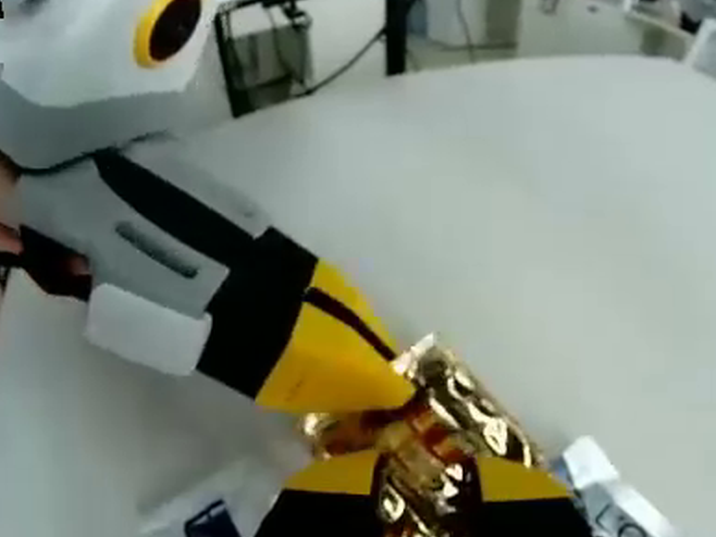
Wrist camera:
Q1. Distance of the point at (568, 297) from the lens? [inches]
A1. The camera is 6.3 in from the point at (568, 297).

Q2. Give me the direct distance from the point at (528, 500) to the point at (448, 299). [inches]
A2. It's about 4.1 in.

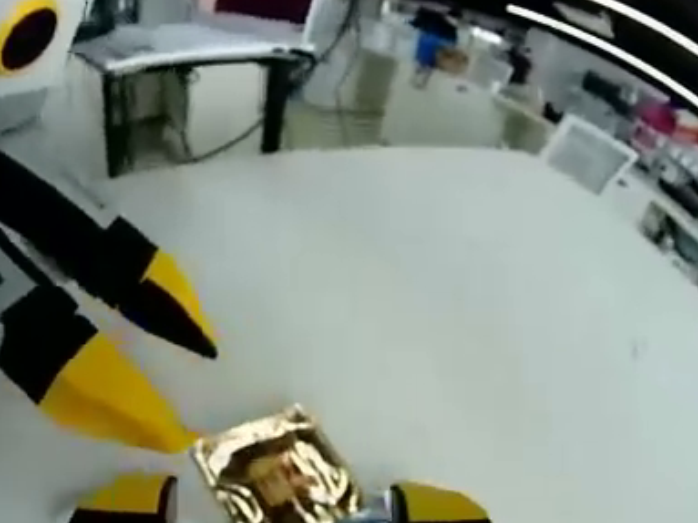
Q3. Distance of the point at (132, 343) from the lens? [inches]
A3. The camera is 7.5 in from the point at (132, 343).

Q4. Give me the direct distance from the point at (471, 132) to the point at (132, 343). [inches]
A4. It's about 101.1 in.

